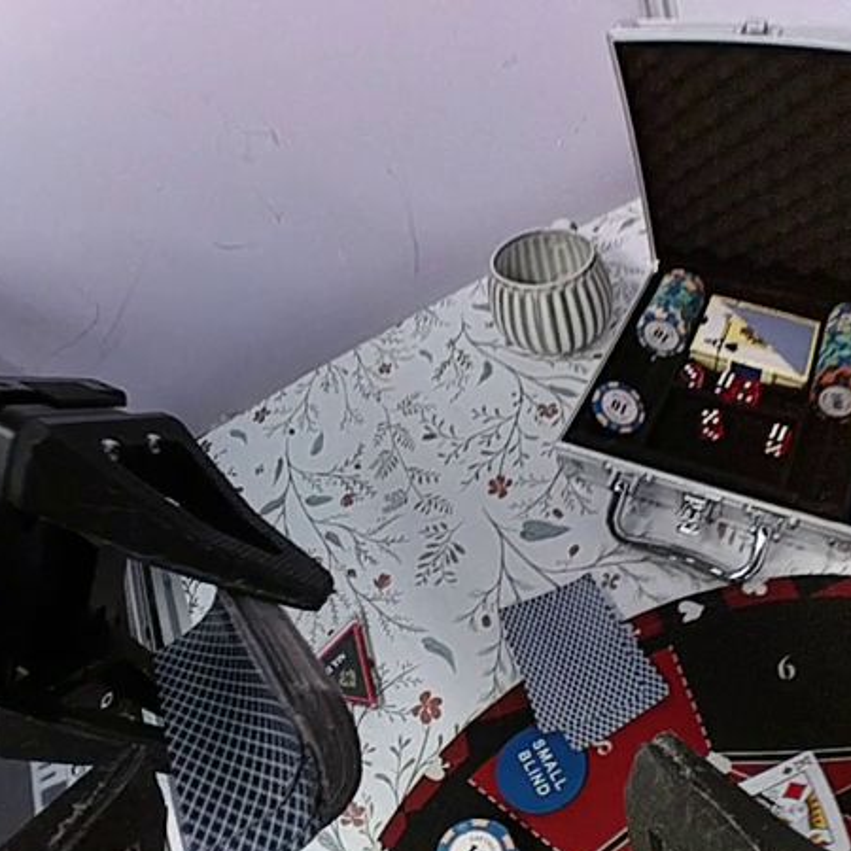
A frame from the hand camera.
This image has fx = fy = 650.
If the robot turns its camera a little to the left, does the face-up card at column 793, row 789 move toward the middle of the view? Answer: no
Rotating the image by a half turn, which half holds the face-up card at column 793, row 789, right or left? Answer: left
